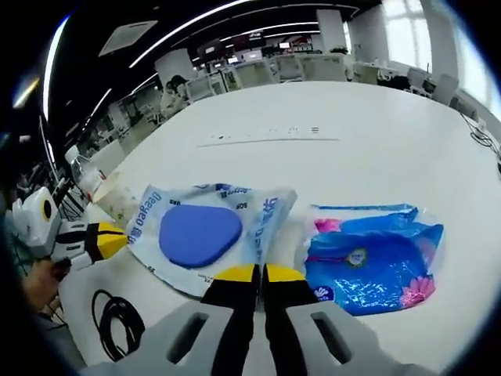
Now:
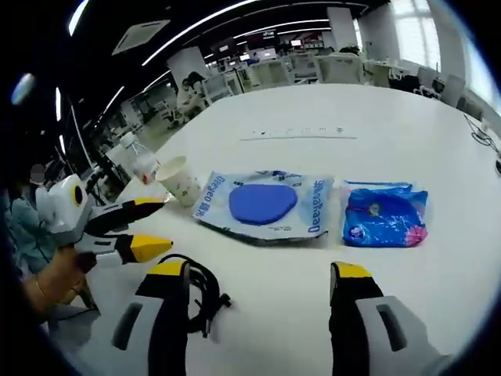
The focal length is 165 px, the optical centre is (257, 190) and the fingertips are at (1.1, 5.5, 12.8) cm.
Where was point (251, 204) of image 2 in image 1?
[184, 234]
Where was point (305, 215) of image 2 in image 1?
[249, 256]
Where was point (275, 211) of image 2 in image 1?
[210, 247]
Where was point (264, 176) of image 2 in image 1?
[205, 192]
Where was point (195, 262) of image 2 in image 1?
[121, 298]
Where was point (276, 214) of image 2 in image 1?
[211, 253]
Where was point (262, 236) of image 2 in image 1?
[189, 289]
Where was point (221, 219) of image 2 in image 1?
[149, 252]
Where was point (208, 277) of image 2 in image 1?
[134, 318]
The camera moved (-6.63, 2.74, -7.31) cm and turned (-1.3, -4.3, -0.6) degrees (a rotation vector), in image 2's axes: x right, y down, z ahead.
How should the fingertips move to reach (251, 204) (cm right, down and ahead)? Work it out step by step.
Match in image 1: (184, 234)
Lens distortion: too large to triangulate
Estimated depth ≈ 25.0 cm
Right of the camera = (x − centre x) × depth ÷ focal length = (251 − 257) × 25.0 ÷ 165 = -0.9 cm
Down from the camera = (y − centre y) × depth ÷ focal length = (204 − 190) × 25.0 ÷ 165 = 2.1 cm
From the fingertips = (right, down, depth) − fingertips = (-0.9, 2.1, 25.0) − (1.1, 5.5, 12.8) = (-2.0, -3.4, 12.2) cm
Would closing now pinch that exact spot? no
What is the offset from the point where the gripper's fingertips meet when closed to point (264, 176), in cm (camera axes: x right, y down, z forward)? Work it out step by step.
Match in image 1: (205, 192)
Lens distortion: small
Corrected for the turn = (205, 192) rotated by (1.3, 4.3, 0.6) degrees = (218, 188)
Shift in x = 218 − 264 = -46 px
Pixels from centre = 218 − 257 = -39 px
Depth = (focal length × move right − pixels from centre × move ahead) ÷ shift = (165 × (-6.63) − (-39) × (-7.31)) ÷ (-46) = (-1093.95 − 285.09) ÷ (-46) = -1379.04 ÷ (-46) = 30.0 cm
Right of the camera = (x − centre x) × depth ÷ focal length = (264 − 257) × 30.0 ÷ 165 = 1.3 cm
Down from the camera = (y − centre y) × depth ÷ focal length = (176 − 190) × 30.0 ÷ 165 = -2.5 cm
From the fingertips = (right, down, depth) − fingertips = (1.3, -2.5, 30.0) − (1.1, 5.5, 12.8) = (0.2, -8.0, 17.2) cm
Would closing now pinch that exact spot? no
